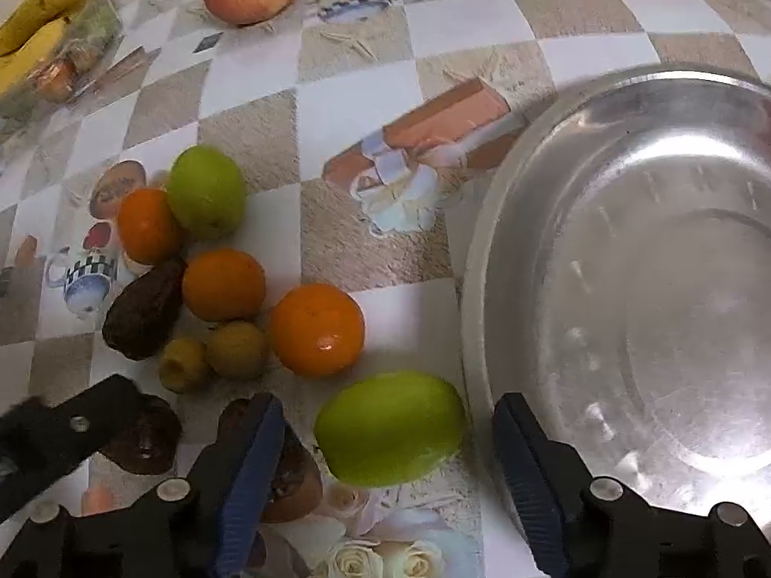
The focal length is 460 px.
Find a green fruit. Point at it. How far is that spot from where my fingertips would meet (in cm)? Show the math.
Where the fingertips would meet: pixel (388, 411), depth ≈ 12.9 cm
Green fruit: pixel (392, 426), depth ≈ 13.5 cm
Ahead = object depth - fingertip depth = 13.5 - 12.9 = 0.6 cm
Right of the fingertips ≈ 0.1 cm
Down from the fingertips ≈ 0.7 cm
Straight-line distance = √(ahead² + right² + down²) = √(0.6² + 0.1² + 0.7²) = 0.9 cm
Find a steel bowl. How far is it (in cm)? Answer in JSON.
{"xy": [692, 283], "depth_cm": 15.8}
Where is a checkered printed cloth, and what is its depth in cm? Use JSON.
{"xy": [548, 12], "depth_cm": 21.3}
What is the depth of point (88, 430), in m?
0.11
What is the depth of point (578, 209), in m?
0.17
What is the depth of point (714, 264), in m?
0.16
